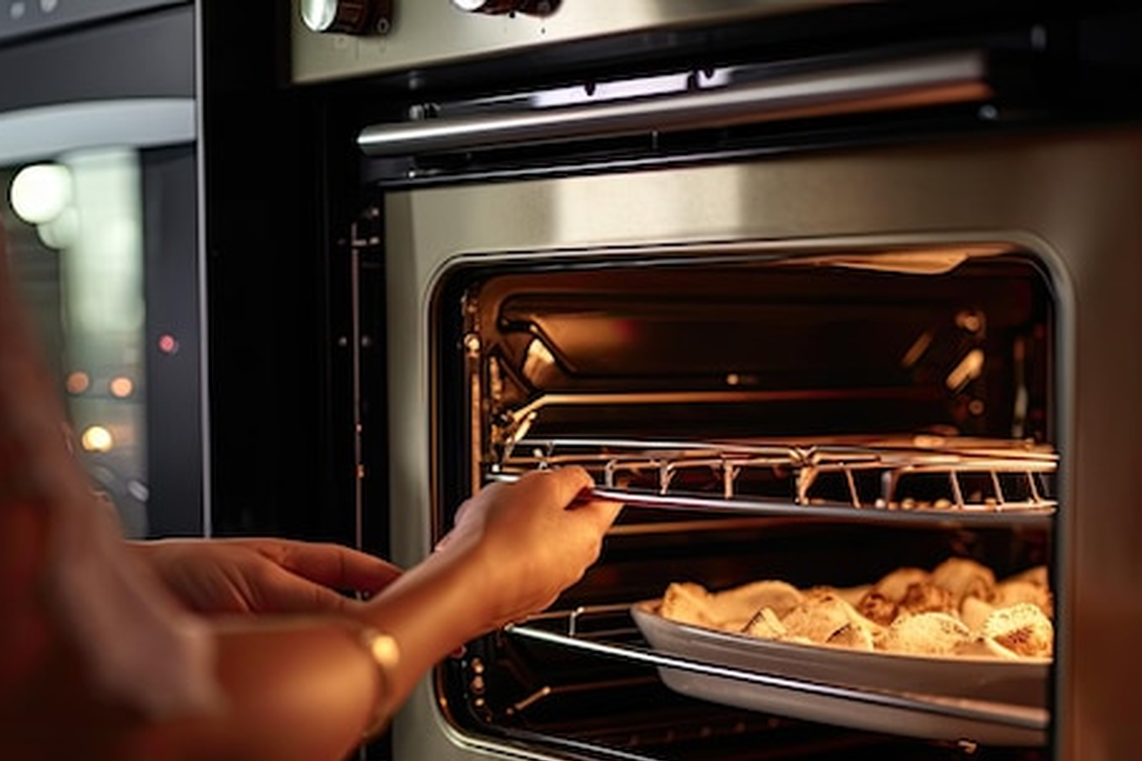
### What's the distance from my viewpoint to the oven rack near (x=811, y=473)?
A) 3.6 meters
B) 1.9 meters
C) 1.0 meters
D) 0.5 meters
B) 1.9 meters

